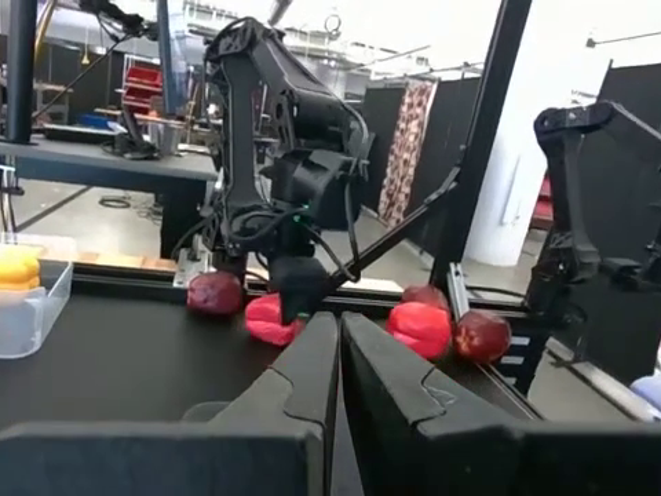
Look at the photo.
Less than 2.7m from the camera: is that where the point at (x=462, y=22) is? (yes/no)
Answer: no
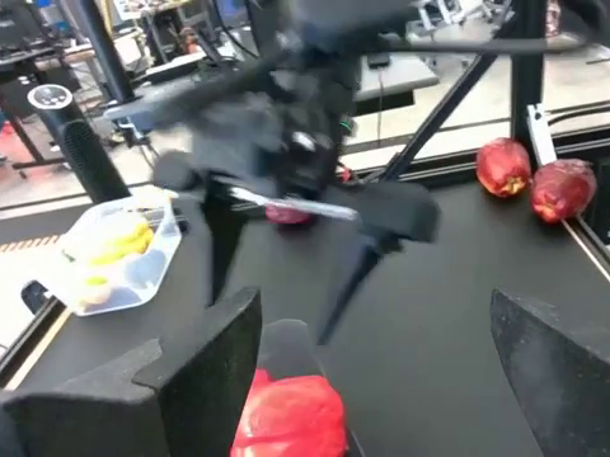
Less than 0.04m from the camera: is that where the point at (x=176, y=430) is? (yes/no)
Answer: no
